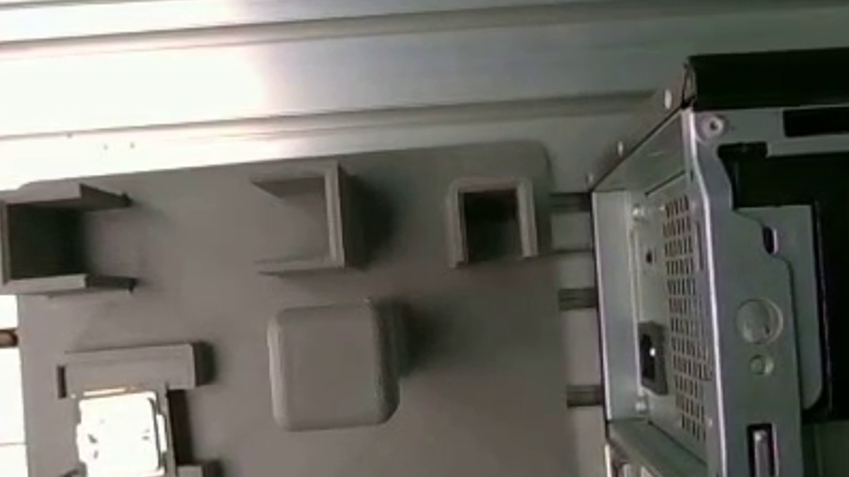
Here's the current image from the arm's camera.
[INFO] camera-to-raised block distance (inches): 8
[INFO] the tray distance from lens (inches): 12
